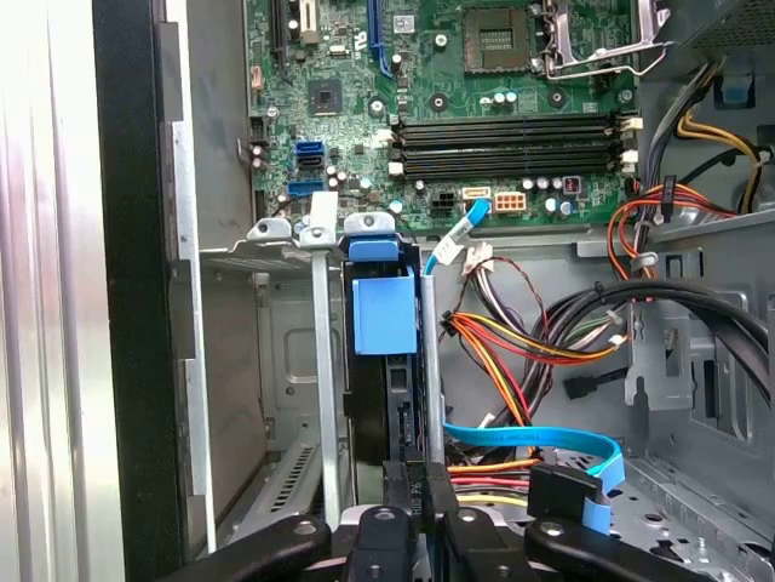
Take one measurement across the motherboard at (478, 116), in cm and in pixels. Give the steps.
Actual span ≈ 23.0 cm
Opposite edges: (251, 116), (626, 116)
Span in the image = 626 − 251 = 375 px
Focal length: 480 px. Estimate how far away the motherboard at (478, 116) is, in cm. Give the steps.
Distance from the camera = focal length × actual span / span in the image = 480 × 23.0 / 375 = 29.4 cm
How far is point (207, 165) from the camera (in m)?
0.234
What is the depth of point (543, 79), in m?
0.300
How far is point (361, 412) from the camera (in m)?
0.167
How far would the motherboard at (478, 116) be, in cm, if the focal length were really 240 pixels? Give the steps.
Distance from the camera = focal length × actual span / span in the image = 240 × 23.0 / 375 = 14.7 cm
